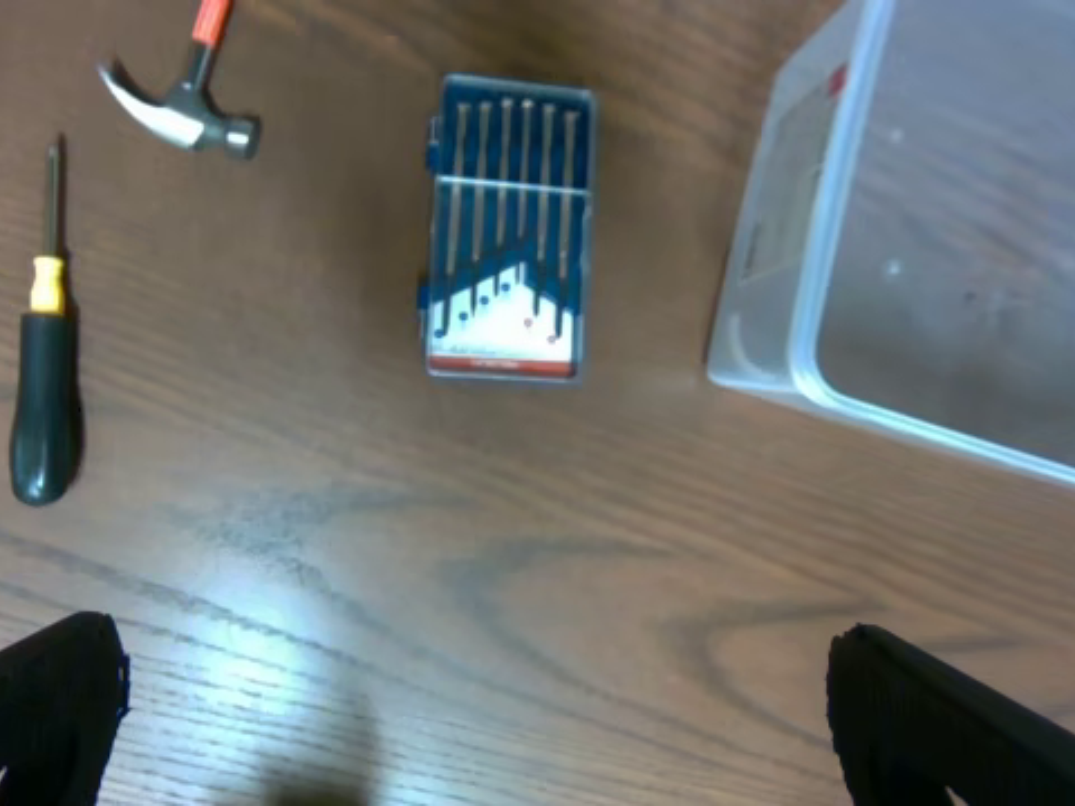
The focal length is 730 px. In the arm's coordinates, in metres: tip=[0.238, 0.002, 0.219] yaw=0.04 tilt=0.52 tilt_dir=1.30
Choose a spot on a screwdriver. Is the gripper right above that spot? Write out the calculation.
Screwdriver: at (50, 422)
Where the gripper would land: (387, 496)
Offset right in the picture ≈ -0.135 m
Offset up in the picture ≈ 0.031 m
Picture right, in the arm's axes = (cos(yaw), sin(yaw)) = (cos(0.04), sin(0.04)) = (0.999, 0.040)
Picture up, in the arm's axes = (-sin(yaw), cos(yaw)) = (-0.040, 0.999)
Move = offset right × picture right + offset up × picture up = -0.135 × (0.999, 0.040) + 0.031 × (-0.040, 0.999) = (-0.136, 0.026) m
Target = tip + move = (0.238, 0.002) + (-0.136, 0.026) = (0.102, 0.028) m
Distance to move = √((-0.136)² + 0.026²) = 0.138 m
Lined up (within 0.02 m)? 0.138 ≥ 0.02, so no
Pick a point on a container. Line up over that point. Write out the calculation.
Container: at (955, 303)
Where the gripper would land: (387, 496)
Offset right in the picture ≈ 0.283 m
Offset up in the picture ≈ 0.095 m
Picture right, in the arm's axes = (cos(yaw), sin(yaw)) = (cos(0.04), sin(0.04)) = (0.999, 0.040)
Picture up, in the arm's axes = (-sin(yaw), cos(yaw)) = (-0.040, 0.999)
Move = offset right × picture right + offset up × picture up = 0.283 × (0.999, 0.040) + 0.095 × (-0.040, 0.999) = (0.279, 0.106) m
Target = tip + move = (0.238, 0.002) + (0.279, 0.106) = (0.517, 0.108) m
Distance to move = √(0.279² + 0.106²) = 0.298 m
Lined up already (within 0.02 m)? 0.298 ≥ 0.02, so no
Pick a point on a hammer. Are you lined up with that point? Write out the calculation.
Hammer: at (184, 119)
Where the gripper would land: (387, 496)
Offset right in the picture ≈ -0.087 m
Offset up in the picture ≈ 0.159 m
Picture right, in the arm's axes = (cos(yaw), sin(yaw)) = (cos(0.04), sin(0.04)) = (0.999, 0.040)
Picture up, in the arm's axes = (-sin(yaw), cos(yaw)) = (-0.040, 0.999)
Move = offset right × picture right + offset up × picture up = -0.087 × (0.999, 0.040) + 0.159 × (-0.040, 0.999) = (-0.093, 0.155) m
Target = tip + move = (0.238, 0.002) + (-0.093, 0.155) = (0.145, 0.157) m
Distance to move = √((-0.093)² + 0.155²) = 0.181 m
Lined up (within 0.02 m)? 0.181 ≥ 0.02, so no
